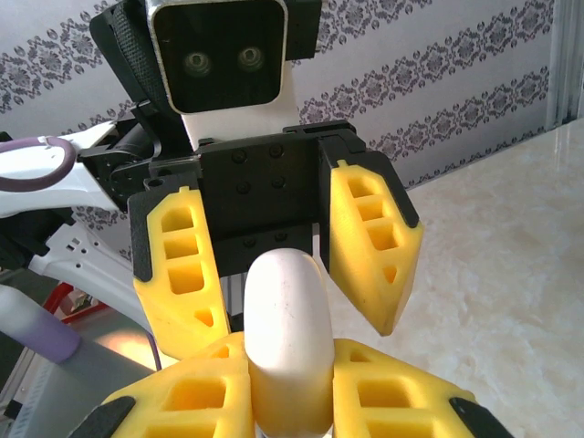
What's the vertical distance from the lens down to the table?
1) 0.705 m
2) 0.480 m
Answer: 2) 0.480 m
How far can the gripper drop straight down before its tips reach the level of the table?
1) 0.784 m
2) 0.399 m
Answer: 2) 0.399 m
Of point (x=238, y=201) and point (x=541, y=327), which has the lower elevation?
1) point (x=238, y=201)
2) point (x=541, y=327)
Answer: 2) point (x=541, y=327)
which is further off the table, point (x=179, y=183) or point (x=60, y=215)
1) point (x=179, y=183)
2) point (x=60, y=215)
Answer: 1) point (x=179, y=183)
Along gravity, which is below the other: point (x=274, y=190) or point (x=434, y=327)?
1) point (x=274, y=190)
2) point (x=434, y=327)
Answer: 2) point (x=434, y=327)
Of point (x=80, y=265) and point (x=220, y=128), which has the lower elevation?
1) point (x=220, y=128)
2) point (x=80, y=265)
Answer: 2) point (x=80, y=265)
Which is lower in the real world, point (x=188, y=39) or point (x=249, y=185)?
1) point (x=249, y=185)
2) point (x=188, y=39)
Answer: 1) point (x=249, y=185)
